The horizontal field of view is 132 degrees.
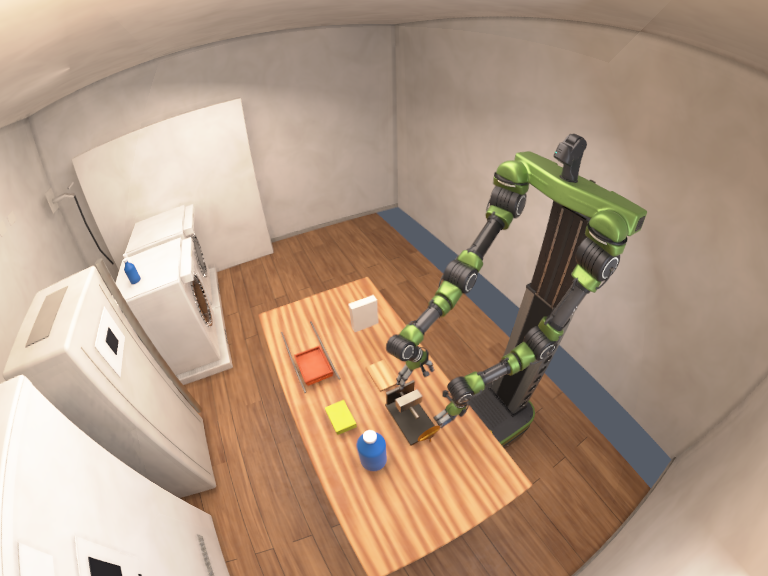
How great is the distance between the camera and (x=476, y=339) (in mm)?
2745

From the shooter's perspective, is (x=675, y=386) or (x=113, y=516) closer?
(x=113, y=516)

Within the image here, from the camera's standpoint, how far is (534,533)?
149.9 centimetres

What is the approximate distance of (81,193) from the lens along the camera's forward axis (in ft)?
7.991

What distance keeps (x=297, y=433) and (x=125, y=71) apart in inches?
143.75

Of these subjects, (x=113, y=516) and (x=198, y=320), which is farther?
(x=198, y=320)

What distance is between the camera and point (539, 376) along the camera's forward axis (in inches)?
66.08

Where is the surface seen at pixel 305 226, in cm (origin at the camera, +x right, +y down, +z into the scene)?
(-100.6, -78.8, 414.2)

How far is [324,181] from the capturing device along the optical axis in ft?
12.799

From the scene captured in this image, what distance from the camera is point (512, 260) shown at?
9.516 feet

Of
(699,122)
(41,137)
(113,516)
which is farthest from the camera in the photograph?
(41,137)

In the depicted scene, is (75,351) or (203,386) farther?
(203,386)

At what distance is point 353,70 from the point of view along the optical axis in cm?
320.6

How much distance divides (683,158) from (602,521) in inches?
88.78

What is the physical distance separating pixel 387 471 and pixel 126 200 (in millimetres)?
3385

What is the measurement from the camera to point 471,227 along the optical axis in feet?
10.829

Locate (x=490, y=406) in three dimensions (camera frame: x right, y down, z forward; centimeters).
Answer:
(68.4, 76.1, 197.5)

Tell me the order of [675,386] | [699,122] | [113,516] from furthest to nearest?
1. [675,386]
2. [699,122]
3. [113,516]

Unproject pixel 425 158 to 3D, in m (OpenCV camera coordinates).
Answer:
(0.475, -1.482, 3.600)

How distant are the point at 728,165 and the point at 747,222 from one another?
311mm

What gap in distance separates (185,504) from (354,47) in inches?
169.81

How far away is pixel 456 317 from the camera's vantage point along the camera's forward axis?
2953 millimetres

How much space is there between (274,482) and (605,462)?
228.7 centimetres
